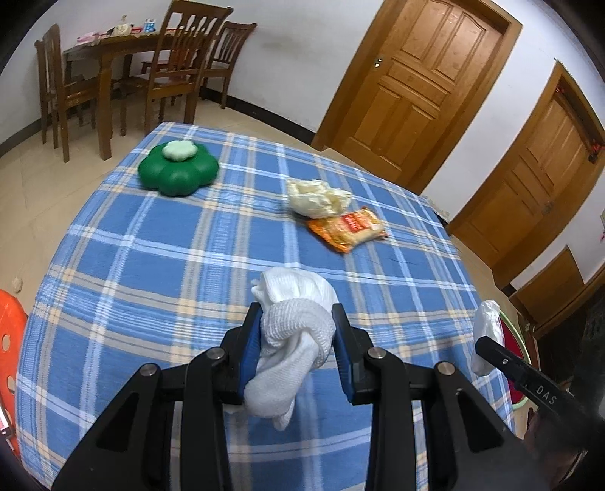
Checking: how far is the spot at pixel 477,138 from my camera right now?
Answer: 117.0 cm.
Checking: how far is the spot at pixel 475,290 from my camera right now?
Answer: 31.5 cm.
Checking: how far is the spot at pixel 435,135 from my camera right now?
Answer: 148.0 cm.
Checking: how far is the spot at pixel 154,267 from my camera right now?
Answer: 16.0 cm.
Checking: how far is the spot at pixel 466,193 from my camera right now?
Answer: 145.4 cm.
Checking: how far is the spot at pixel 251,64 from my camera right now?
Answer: 156.1 cm.
